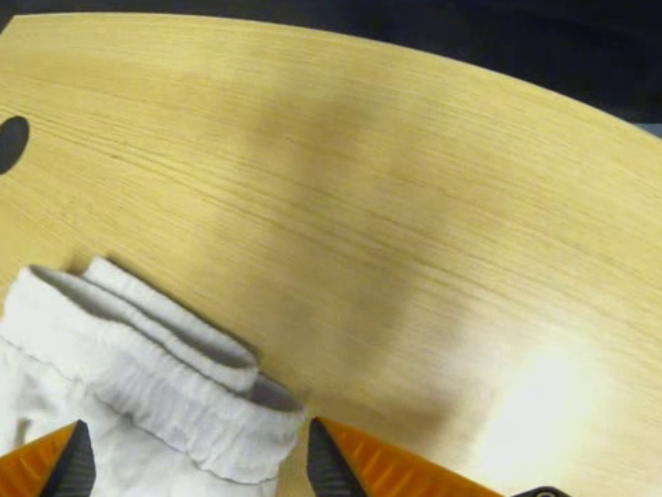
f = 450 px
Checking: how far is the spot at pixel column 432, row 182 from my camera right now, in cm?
Depth: 19.9 cm.
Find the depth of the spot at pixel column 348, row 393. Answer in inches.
Close to 7.0 in.
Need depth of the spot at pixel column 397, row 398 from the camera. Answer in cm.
Estimated at 17.5 cm.
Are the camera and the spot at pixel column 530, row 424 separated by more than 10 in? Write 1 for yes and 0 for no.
0
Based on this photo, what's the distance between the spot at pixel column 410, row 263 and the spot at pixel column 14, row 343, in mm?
Just about 208 mm.
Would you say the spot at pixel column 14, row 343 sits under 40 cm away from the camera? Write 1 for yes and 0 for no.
1
